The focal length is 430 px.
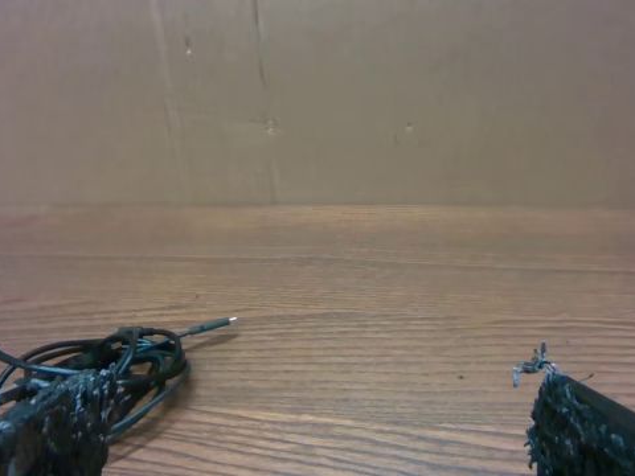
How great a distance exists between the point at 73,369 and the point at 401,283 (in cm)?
29.4

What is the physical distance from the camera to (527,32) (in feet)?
1.617

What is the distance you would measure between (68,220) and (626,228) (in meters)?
0.763

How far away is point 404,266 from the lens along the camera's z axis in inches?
18.41

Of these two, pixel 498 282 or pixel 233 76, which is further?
pixel 233 76

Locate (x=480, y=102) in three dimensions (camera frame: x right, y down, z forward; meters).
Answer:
(0.207, -0.172, 0.535)

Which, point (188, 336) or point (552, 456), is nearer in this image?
point (552, 456)

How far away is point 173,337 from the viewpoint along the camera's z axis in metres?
0.350

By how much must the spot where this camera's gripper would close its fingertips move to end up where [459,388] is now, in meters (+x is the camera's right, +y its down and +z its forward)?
(0.102, 0.076, 0.217)

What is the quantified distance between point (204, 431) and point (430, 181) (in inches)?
17.02

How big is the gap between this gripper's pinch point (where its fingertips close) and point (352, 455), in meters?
0.206

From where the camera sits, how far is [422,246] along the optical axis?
501 millimetres

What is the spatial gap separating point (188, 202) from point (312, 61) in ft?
0.943

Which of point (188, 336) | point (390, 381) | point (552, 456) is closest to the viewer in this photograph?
point (552, 456)

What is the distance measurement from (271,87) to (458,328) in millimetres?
392

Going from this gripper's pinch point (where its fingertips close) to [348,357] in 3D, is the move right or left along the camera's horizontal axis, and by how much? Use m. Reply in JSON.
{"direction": "right", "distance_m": 0.023}

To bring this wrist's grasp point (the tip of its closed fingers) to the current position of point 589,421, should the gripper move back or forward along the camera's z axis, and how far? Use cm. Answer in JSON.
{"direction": "back", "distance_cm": 1.9}

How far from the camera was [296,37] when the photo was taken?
541 mm

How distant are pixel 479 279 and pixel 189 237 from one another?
360 mm

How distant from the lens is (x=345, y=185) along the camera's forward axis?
0.616m

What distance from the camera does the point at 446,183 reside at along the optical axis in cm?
58.8

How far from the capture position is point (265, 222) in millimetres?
592

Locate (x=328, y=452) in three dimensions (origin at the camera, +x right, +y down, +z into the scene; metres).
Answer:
(0.007, 0.138, 0.274)

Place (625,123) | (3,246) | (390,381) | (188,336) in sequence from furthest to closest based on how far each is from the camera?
(3,246)
(625,123)
(188,336)
(390,381)

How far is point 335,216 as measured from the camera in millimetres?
594

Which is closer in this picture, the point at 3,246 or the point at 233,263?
the point at 233,263

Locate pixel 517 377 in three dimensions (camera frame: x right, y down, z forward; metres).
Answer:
(0.150, 0.105, 0.317)
